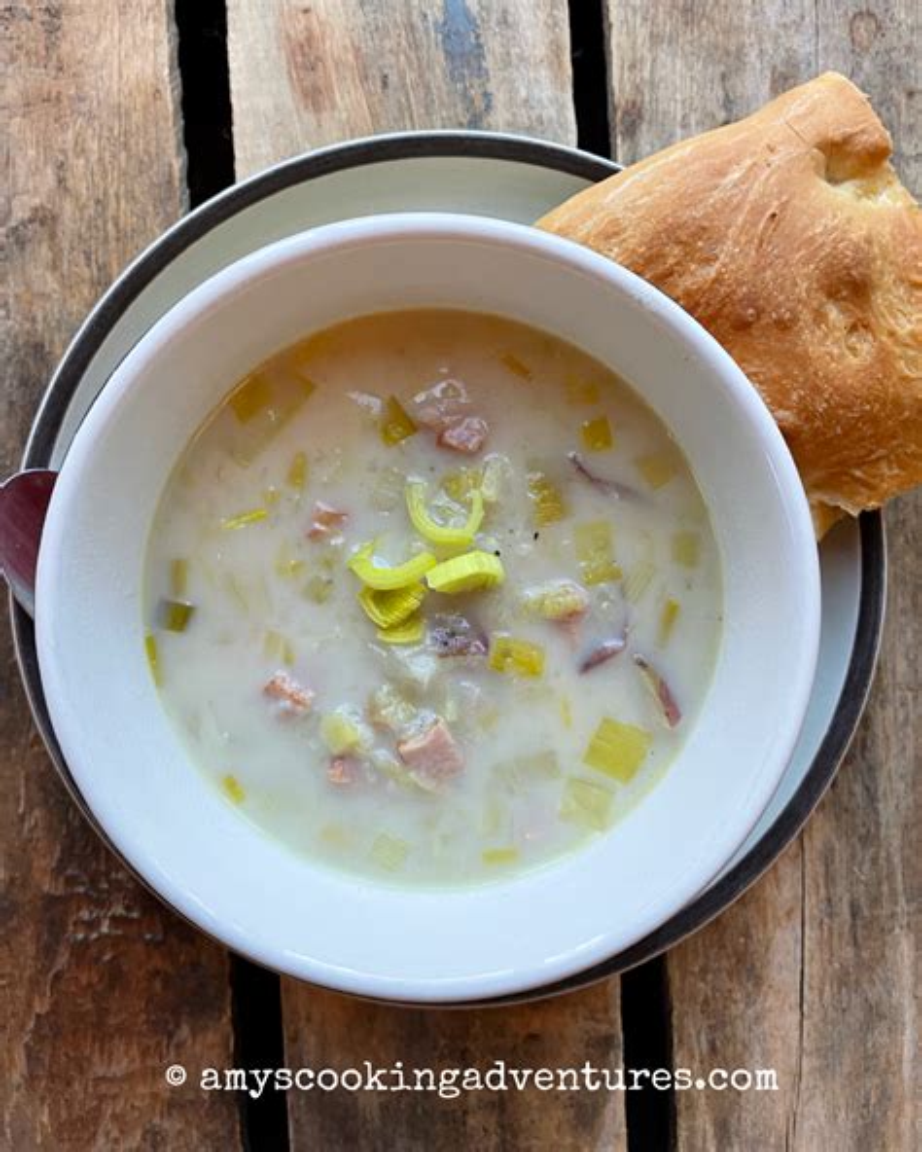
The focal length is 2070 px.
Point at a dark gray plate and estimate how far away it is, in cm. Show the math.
Location: (502, 197)
Endpoints: (199, 209), (841, 757)
Apparent size = √((841 - 199)² + (757 - 209)²) = 844 px
Actual size ≈ 18.2 cm
Depth = focal length × actual size / apparent size = 2070 × 18.2 / 844 = 44.6 cm
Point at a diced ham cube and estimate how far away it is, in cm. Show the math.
Location: (432, 754)
Endpoints: (401, 742), (463, 765)
Apparent size = √((463 - 401)² + (765 - 742)²) = 66 px
Actual size ≈ 1.4 cm
Depth = focal length × actual size / apparent size = 2070 × 1.4 / 66 = 43.9 cm
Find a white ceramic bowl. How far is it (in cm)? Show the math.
Location: (323, 898)
Endpoints: (341, 226), (493, 991)
Apparent size = √((493 - 341)² + (991 - 226)²) = 780 px
Actual size ≈ 15.7 cm
Depth = focal length × actual size / apparent size = 2070 × 15.7 / 780 = 41.7 cm
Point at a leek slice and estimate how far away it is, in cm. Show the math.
Location: (390, 573)
Endpoints: (351, 569), (434, 567)
Apparent size = √((434 - 351)² + (569 - 567)²) = 83 px
Actual size ≈ 1.7 cm
Depth = focal length × actual size / apparent size = 2070 × 1.7 / 83 = 42.4 cm
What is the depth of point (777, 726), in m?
0.406
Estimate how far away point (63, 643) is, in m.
0.405
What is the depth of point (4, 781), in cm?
47.1
